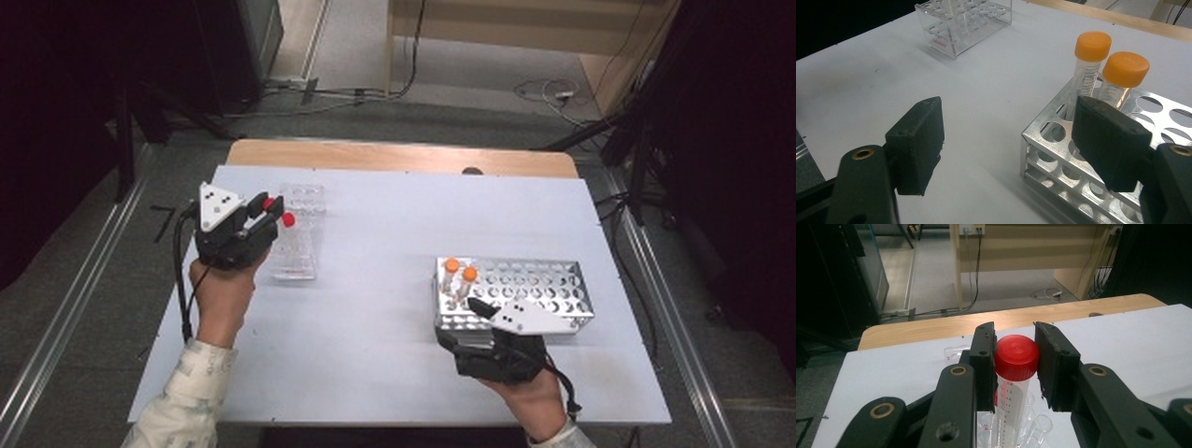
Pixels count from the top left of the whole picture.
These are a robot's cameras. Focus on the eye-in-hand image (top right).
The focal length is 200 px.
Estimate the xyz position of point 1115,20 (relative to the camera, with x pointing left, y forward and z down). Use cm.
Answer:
(-26.3, 43.5, -20.1)

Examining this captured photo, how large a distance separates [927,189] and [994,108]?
0.12 meters

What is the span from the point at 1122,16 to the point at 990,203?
486 millimetres

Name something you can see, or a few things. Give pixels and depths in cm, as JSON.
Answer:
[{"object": "metal rack", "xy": [1057, 154], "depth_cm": 14.0}]

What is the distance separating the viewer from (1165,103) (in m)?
0.16

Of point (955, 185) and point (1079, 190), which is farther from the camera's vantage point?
point (955, 185)

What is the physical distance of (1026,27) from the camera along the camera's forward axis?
399 millimetres

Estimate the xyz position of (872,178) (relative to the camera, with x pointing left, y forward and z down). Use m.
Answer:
(0.035, 0.058, 0.019)

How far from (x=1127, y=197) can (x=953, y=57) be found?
1.001ft

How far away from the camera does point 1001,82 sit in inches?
11.81

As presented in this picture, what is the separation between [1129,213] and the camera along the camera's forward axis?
0.453ft

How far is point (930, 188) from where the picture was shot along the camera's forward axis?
8.04 inches

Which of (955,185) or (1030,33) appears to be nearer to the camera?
(955,185)

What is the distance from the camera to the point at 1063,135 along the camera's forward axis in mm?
153

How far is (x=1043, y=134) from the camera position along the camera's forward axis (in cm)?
15.4

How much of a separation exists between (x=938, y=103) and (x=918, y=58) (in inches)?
11.59

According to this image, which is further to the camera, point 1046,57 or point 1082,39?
point 1046,57

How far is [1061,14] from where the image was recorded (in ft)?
1.40
